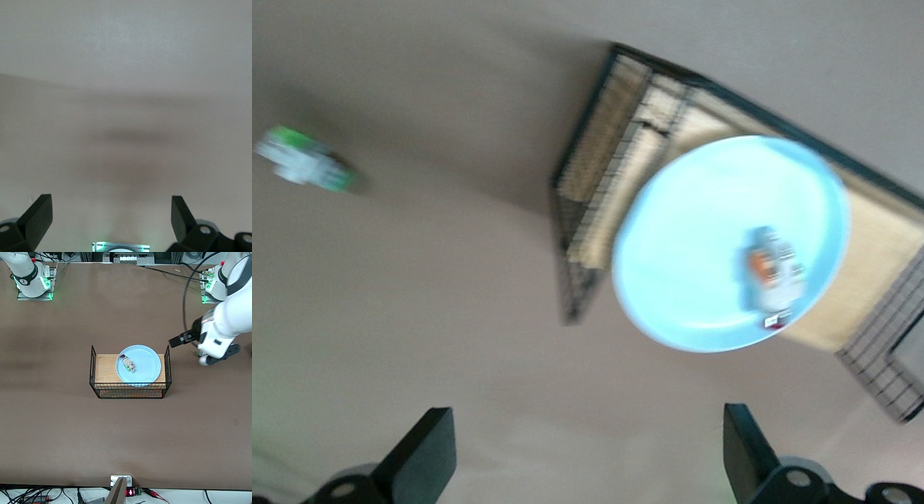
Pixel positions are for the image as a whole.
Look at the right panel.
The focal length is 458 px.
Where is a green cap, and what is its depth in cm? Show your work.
Position in the image: (306, 161)
Endpoints: (295, 183), (319, 142)
Apparent span = √((319 - 295)² + (183 - 142)²) = 48 px
Physical span ≈ 4.4 cm
Depth = focal length · physical span / apparent span = 458 · 4.4 / 48 = 42.0 cm
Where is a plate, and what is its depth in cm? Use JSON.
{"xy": [688, 251], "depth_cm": 35.5}
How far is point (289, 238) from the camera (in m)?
0.470
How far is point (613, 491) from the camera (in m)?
0.745
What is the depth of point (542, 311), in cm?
56.1
